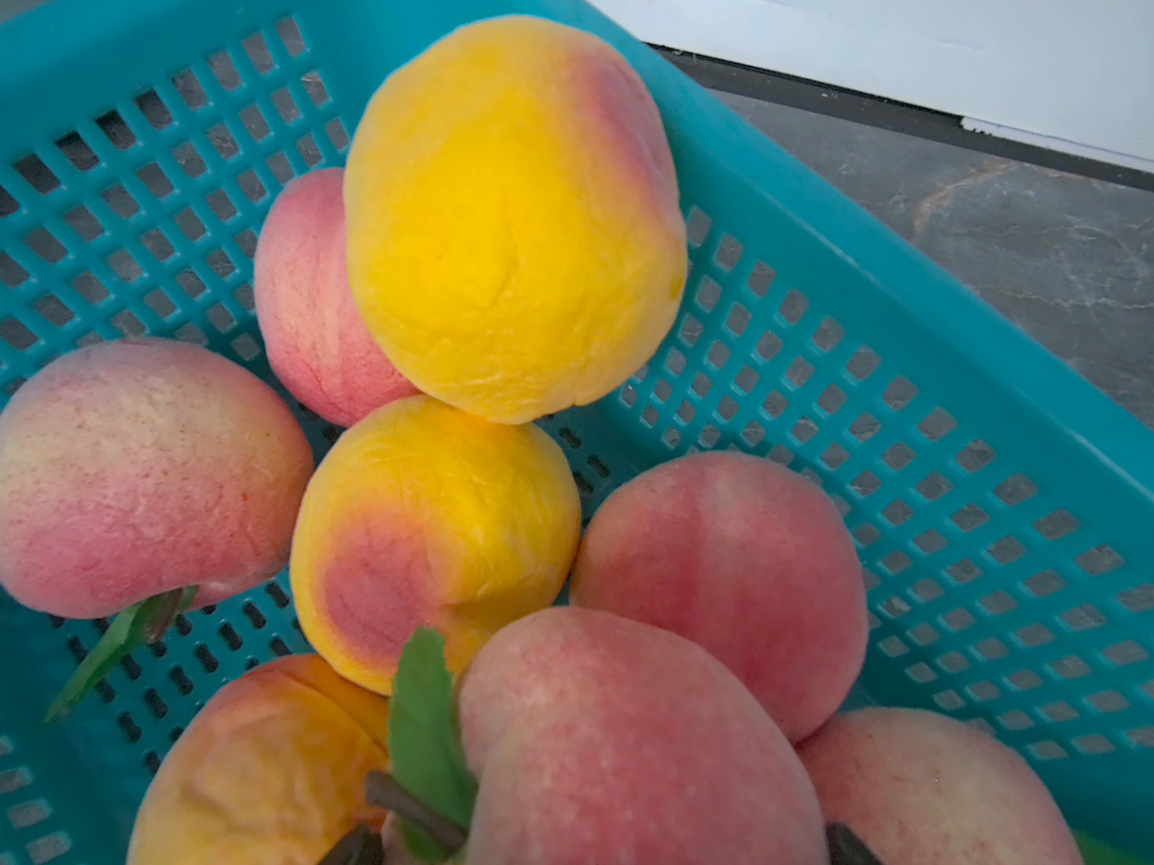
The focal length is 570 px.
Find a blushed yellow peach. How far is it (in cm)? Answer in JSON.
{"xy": [432, 536], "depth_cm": 12.8}
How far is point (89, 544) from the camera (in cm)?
13.2
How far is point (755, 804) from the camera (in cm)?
7.6
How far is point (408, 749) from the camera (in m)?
0.09
